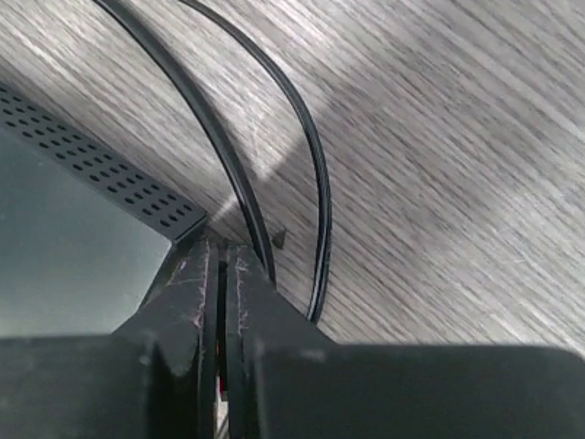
**The spot at pixel <290, 140> closer than 6 cm to the lens?**
No

**Estimate the real-world distance between the spot at pixel <50, 37> and the spot at pixel <204, 255>. Roughly is fine.**
7 cm

**What's the distance from my viewpoint to the spot at pixel <8, 37>? Roughly is fine.**
14 cm

